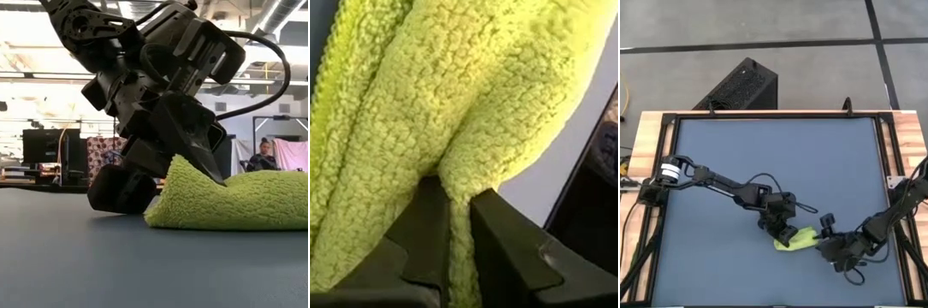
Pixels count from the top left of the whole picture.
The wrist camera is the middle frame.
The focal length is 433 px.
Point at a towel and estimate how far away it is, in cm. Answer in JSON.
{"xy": [454, 160], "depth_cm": 9.9}
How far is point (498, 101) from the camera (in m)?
0.098
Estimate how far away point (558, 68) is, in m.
0.097
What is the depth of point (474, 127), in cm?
9.9
